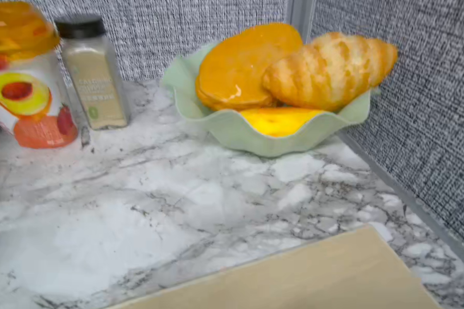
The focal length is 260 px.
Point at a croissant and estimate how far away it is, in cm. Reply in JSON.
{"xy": [317, 79], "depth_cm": 25.6}
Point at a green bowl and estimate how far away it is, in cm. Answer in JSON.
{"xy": [225, 123], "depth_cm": 23.2}
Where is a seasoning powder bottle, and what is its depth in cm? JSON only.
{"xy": [88, 53], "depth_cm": 26.3}
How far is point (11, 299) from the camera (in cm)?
16.8
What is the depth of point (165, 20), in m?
0.434
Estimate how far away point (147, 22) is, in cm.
42.7
